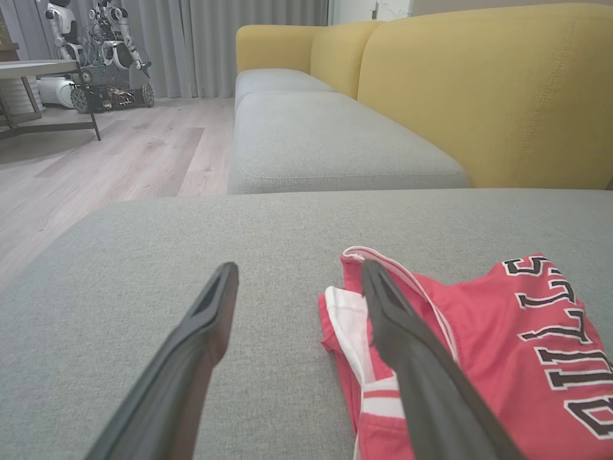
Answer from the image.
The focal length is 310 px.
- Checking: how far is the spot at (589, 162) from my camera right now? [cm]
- about 68.7 cm
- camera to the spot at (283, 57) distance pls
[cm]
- about 263.9 cm
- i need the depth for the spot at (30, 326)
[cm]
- about 25.5 cm
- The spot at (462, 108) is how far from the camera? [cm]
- about 82.3 cm
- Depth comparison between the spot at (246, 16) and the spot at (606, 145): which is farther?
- the spot at (246, 16)
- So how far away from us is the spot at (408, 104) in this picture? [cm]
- about 109.8 cm
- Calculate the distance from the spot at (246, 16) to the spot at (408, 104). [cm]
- about 288.1 cm
